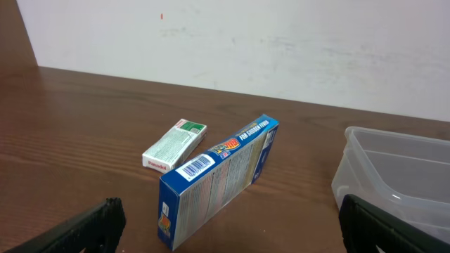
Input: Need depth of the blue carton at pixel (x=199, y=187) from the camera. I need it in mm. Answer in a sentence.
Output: The depth of the blue carton at pixel (x=199, y=187) is 208 millimetres.
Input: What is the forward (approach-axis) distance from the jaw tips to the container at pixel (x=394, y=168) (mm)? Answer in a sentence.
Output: In the pointing direction, the distance still to close between the jaws and the container at pixel (x=394, y=168) is 203 millimetres.
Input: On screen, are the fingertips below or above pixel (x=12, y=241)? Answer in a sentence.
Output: In the frame, the fingertips are above pixel (x=12, y=241).
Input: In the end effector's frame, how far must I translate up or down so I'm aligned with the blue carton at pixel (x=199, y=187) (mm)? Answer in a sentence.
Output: The up/down move of the end effector in its own frame that lines it up with the blue carton at pixel (x=199, y=187) is 69 millimetres down.
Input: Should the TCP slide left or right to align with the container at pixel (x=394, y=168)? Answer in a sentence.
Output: To bring the tool in line with the container at pixel (x=394, y=168), nudge it right.
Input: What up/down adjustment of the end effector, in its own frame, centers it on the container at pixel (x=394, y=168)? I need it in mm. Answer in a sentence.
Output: The up/down move of the end effector in its own frame that lines it up with the container at pixel (x=394, y=168) is 130 millimetres down.
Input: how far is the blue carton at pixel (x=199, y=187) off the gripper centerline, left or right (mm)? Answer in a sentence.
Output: I need to move sideways to line up with the blue carton at pixel (x=199, y=187), and the move is 24 millimetres left.
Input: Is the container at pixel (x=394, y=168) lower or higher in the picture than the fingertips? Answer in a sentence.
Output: The container at pixel (x=394, y=168) is higher in the picture.
